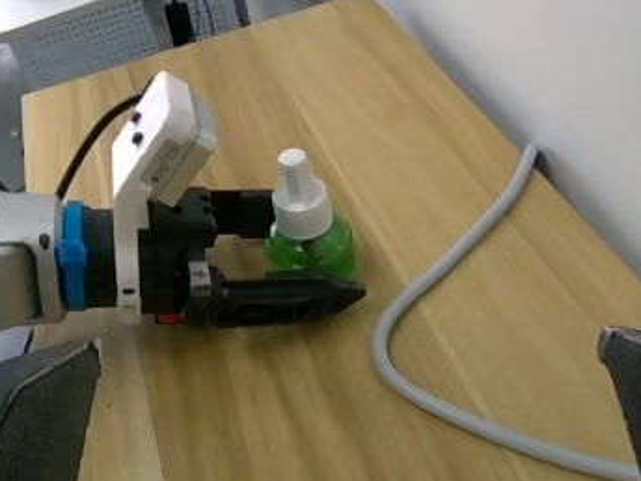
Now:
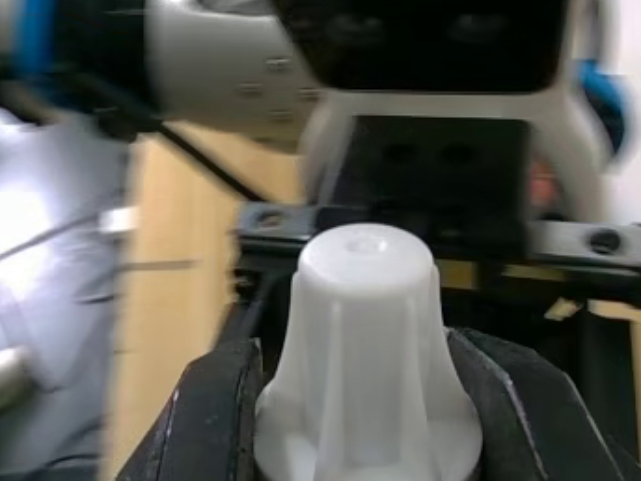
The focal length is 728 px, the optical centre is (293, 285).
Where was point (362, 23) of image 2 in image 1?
moved
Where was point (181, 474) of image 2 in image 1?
on the gripper
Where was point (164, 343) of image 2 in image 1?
hidden
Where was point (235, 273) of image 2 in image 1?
moved
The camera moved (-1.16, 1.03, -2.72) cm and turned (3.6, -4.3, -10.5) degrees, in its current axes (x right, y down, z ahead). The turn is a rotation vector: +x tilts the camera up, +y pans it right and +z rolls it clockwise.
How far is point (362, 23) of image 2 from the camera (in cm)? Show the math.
Same point in image 1: it moved, so can't triangulate
Estimated depth ≈ 10.7 cm
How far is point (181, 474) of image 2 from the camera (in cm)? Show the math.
Same point in image 1: it moves with the camera, so can't triangulate
Estimated depth ≈ 6.9 cm
